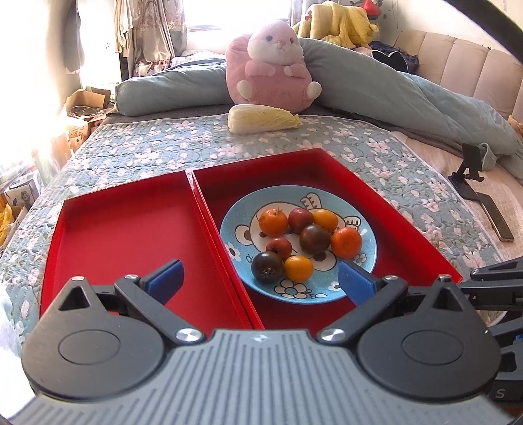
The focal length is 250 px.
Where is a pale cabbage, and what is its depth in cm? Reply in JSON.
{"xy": [261, 119], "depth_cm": 62.4}
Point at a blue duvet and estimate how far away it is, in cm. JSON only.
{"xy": [392, 95], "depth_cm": 73.7}
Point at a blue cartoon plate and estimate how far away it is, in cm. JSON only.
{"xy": [235, 229], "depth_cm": 32.9}
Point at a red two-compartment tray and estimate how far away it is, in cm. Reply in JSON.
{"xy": [131, 235], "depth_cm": 32.5}
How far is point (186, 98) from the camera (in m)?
0.797
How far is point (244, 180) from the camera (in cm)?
40.0
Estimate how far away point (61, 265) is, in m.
0.256
